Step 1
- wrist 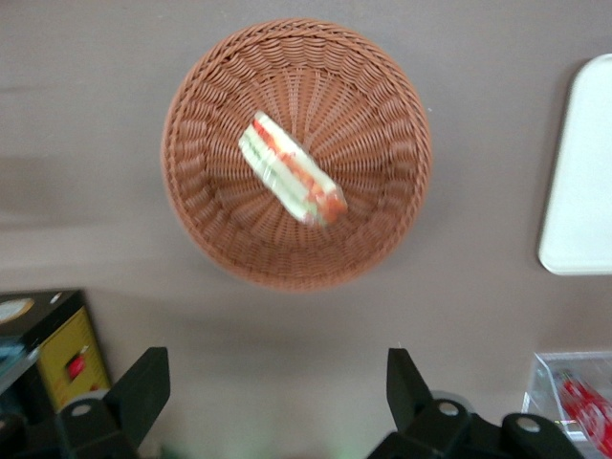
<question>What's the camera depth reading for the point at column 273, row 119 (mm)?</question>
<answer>The camera is 431 mm from the point at column 273, row 119.</answer>
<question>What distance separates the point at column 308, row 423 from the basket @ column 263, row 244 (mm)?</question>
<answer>Just about 320 mm.</answer>
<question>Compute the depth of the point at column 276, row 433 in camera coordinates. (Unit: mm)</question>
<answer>604 mm or so.</answer>
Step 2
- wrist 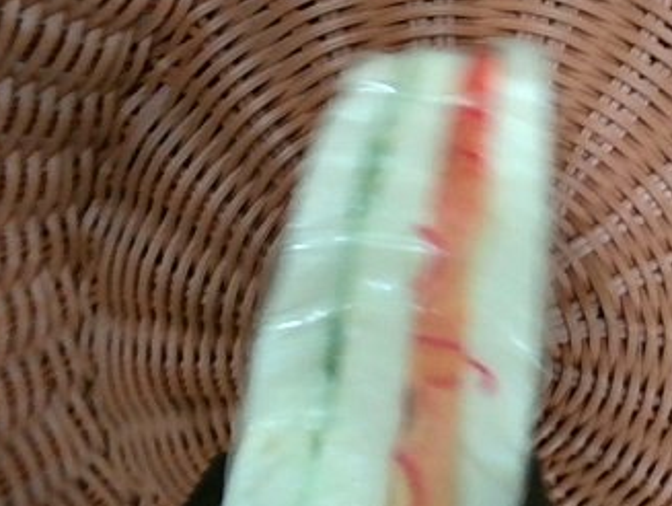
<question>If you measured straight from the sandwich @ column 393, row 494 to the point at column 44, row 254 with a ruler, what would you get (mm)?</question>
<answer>Just about 137 mm.</answer>
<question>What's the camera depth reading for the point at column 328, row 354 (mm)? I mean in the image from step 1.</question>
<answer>It's about 551 mm away.</answer>
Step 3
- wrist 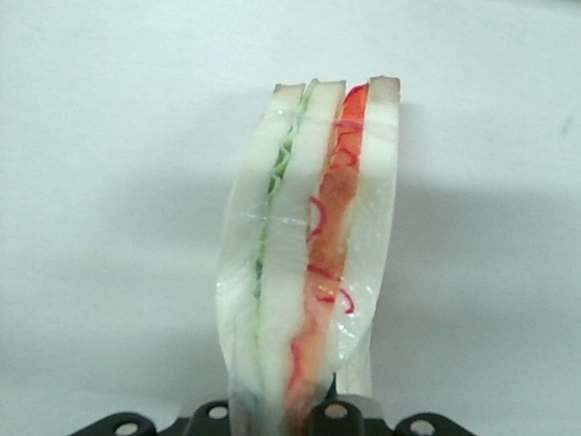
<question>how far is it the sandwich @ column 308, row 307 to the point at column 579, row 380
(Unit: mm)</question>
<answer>Close to 187 mm.</answer>
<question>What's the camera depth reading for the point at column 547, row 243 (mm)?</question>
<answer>Around 229 mm.</answer>
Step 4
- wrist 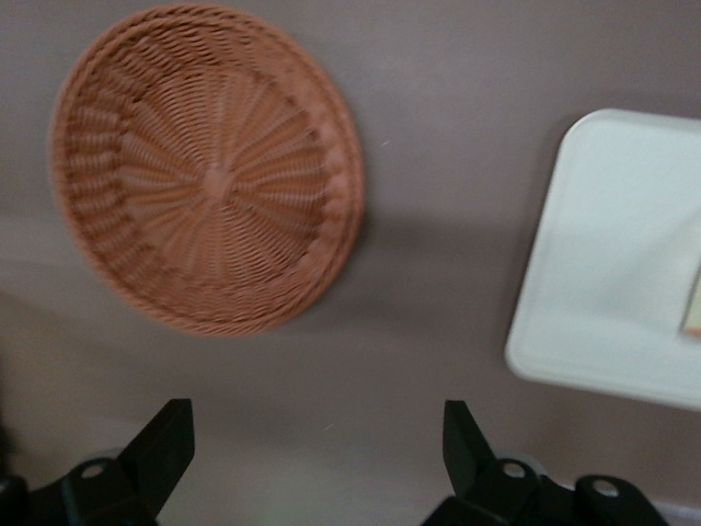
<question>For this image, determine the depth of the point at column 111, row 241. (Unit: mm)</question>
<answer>434 mm, roughly.</answer>
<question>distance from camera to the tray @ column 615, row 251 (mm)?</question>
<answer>403 mm.</answer>
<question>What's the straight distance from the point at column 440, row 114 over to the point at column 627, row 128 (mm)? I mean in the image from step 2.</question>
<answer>Around 70 mm.</answer>
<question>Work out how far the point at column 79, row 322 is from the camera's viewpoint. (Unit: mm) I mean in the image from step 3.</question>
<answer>Its depth is about 240 mm.</answer>
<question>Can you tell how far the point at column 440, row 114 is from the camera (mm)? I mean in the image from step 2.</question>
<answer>Around 158 mm.</answer>
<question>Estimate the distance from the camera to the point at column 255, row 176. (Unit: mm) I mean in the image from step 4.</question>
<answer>Estimated at 417 mm.</answer>
